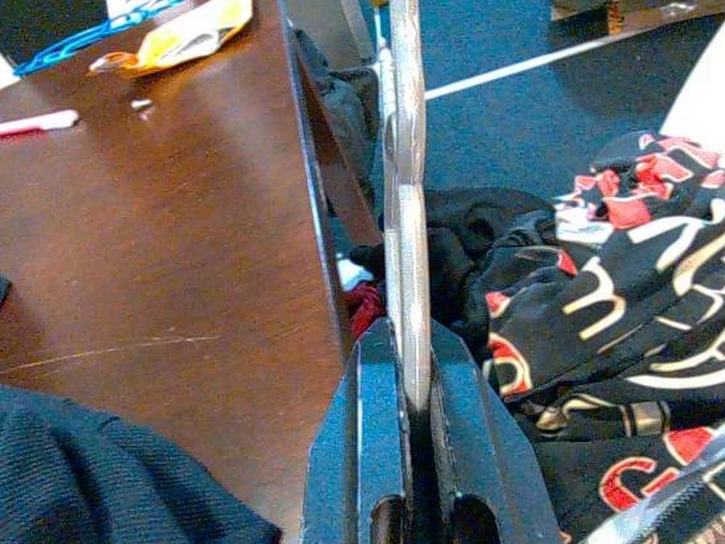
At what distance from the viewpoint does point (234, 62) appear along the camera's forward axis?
0.421 meters

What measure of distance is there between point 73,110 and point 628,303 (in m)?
0.489

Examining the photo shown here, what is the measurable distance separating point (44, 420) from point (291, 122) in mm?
226

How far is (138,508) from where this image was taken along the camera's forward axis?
132 mm

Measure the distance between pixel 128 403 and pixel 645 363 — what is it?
0.256 metres

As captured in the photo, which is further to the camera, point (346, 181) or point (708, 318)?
point (346, 181)

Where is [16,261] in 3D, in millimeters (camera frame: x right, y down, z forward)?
(-212, -6, 319)

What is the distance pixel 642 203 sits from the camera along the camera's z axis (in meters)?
0.300

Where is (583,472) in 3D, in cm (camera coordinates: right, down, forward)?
(12.3, 11.1, 29.4)

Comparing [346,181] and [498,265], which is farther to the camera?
[346,181]

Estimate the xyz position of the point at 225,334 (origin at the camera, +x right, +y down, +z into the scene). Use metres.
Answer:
(-0.056, 0.025, 0.214)

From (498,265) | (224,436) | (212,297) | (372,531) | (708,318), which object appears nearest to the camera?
(372,531)

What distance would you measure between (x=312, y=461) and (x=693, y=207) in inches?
11.72

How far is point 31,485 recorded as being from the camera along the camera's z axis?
0.121 meters

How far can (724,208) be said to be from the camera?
273 millimetres

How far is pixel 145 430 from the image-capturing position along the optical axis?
16.9cm

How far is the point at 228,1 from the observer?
1.681ft

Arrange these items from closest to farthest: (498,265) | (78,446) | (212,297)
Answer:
1. (78,446)
2. (212,297)
3. (498,265)

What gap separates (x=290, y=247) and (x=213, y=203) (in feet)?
0.238

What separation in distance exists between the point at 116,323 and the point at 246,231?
73mm

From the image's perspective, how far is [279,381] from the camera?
18.8 cm

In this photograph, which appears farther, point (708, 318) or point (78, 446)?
point (708, 318)

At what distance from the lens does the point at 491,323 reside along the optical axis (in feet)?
1.107
